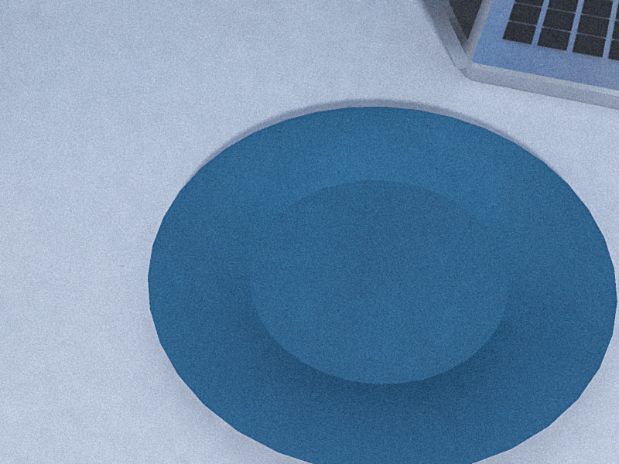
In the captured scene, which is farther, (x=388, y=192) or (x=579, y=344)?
(x=388, y=192)

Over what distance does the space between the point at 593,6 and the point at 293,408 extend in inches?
12.09

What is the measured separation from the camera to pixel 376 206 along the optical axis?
0.390 m

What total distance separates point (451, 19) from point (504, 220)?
4.71 inches

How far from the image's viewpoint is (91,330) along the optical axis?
0.351m

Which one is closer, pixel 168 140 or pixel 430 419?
pixel 430 419

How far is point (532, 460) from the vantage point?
1.014ft

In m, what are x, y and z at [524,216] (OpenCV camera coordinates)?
(0.098, -0.007, 0.375)

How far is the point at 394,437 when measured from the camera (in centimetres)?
30.3

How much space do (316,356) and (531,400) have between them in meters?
0.085

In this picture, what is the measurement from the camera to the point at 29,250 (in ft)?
1.250

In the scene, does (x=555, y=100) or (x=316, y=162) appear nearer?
(x=316, y=162)

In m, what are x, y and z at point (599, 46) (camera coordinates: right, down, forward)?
(0.158, -0.101, 0.452)

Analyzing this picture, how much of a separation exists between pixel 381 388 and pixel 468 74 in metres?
0.203

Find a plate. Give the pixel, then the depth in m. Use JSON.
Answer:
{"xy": [382, 288], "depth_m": 0.358}

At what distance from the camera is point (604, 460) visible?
0.308 m

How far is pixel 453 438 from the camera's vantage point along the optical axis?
0.990ft

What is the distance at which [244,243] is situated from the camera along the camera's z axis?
1.226 ft
